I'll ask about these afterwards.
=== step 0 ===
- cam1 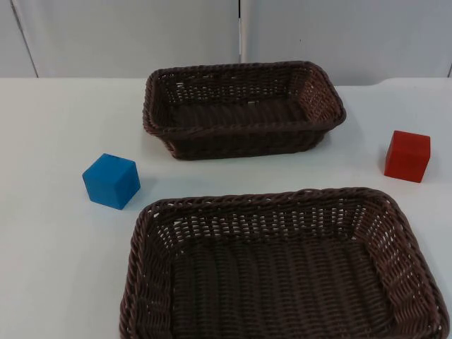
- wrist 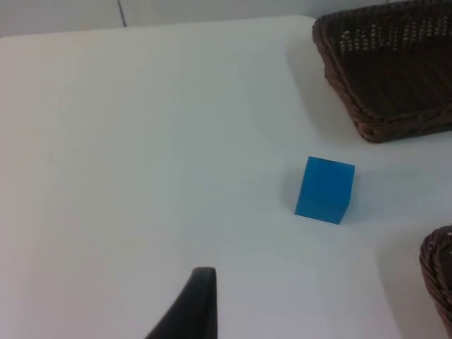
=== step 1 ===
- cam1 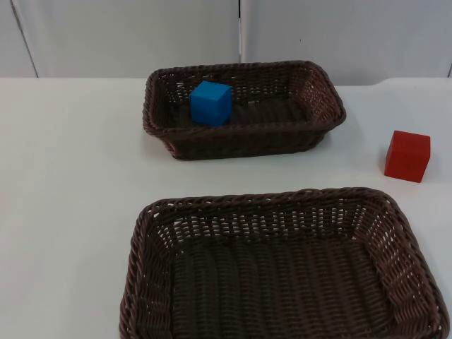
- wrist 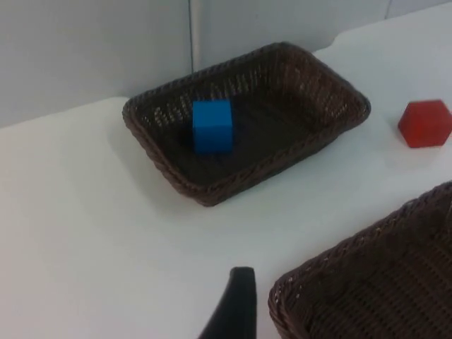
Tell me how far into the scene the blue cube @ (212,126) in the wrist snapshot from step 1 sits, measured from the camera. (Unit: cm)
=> 54.1 centimeters
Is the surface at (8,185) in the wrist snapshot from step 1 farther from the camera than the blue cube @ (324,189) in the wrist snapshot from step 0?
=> yes
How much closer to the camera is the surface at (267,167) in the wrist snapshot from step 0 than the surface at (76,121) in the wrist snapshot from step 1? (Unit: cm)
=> 12.2 centimeters
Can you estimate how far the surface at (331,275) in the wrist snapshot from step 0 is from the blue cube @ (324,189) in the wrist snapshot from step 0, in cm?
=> 8.8 centimeters
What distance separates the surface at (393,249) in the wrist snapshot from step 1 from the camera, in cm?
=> 48.6 centimeters
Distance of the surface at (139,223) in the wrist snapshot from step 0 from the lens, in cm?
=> 47.9 centimeters
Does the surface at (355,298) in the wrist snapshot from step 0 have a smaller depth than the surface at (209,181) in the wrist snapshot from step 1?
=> yes
